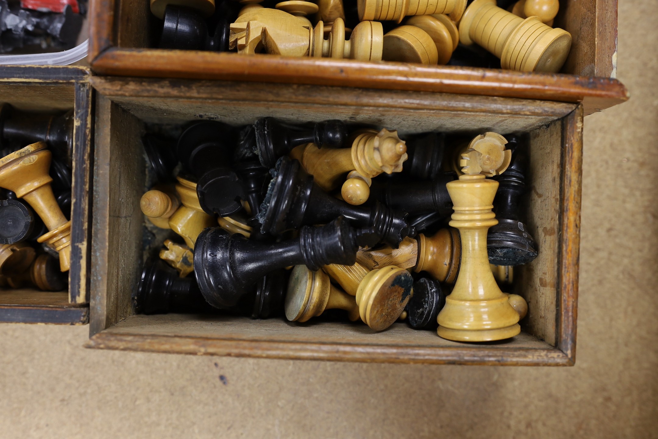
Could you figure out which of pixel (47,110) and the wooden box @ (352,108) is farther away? Pixel (47,110) sits farther back.
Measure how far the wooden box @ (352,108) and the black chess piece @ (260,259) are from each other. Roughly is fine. Roughly 7 cm in a straight line.
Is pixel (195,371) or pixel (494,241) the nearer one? Pixel (494,241) is the nearer one.
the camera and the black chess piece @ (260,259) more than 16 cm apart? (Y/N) Y
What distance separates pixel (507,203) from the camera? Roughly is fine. I'd estimate 23 cm.
